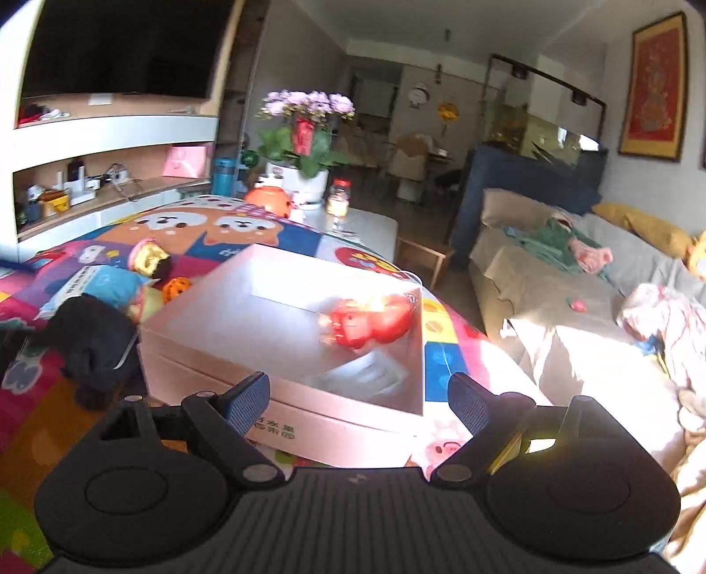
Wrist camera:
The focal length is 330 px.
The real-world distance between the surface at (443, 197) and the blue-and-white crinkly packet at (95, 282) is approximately 159 inches.
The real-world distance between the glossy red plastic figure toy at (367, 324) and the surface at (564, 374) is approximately 23 inches.
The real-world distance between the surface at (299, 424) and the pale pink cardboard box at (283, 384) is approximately 1 inch.
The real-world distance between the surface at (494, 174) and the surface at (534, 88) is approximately 76 inches.
